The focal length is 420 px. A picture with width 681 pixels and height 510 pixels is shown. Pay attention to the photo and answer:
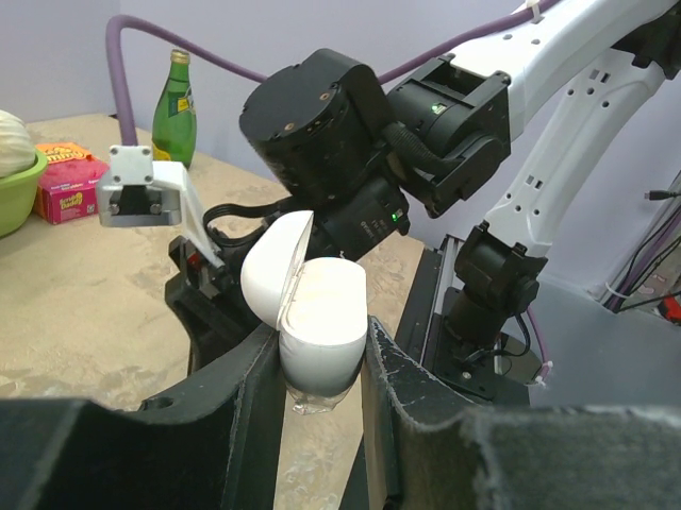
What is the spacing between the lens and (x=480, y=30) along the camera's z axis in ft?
0.91

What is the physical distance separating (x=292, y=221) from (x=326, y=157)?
0.08 m

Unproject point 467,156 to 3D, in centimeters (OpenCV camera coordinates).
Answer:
(7.0, -5.9, 24.0)

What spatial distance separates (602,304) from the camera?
715mm

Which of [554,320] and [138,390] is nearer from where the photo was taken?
[138,390]

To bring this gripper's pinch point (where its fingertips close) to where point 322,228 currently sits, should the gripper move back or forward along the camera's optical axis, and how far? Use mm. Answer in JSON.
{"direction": "forward", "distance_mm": 93}

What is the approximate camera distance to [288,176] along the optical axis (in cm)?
21.2

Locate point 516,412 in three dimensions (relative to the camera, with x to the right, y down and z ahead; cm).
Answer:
(1.4, 1.2, 3.3)

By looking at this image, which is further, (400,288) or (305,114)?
(400,288)

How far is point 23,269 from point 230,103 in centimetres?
49.1

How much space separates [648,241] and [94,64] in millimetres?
1025

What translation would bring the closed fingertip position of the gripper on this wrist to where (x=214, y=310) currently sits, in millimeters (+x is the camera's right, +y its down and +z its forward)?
(-64, 4, 78)

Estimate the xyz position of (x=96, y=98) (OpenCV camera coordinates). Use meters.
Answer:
(-0.494, -0.315, 0.807)

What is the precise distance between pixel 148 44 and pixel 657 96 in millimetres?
871

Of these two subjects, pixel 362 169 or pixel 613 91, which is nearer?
pixel 362 169

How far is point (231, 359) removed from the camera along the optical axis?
0.325ft

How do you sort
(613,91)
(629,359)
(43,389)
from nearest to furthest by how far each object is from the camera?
(43,389) < (613,91) < (629,359)

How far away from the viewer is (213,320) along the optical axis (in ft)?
0.75

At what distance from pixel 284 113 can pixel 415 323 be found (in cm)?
39.2

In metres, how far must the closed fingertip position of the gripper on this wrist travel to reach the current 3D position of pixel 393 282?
0.46

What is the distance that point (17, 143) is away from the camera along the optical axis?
0.41 meters

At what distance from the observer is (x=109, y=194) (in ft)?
0.67

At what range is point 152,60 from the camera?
0.80m

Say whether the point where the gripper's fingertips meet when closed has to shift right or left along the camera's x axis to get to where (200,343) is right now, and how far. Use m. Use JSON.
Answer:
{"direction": "left", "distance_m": 0.076}

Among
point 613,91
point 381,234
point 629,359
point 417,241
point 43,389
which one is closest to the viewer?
point 381,234

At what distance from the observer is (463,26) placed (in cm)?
61.9

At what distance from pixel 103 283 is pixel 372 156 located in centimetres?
35.3
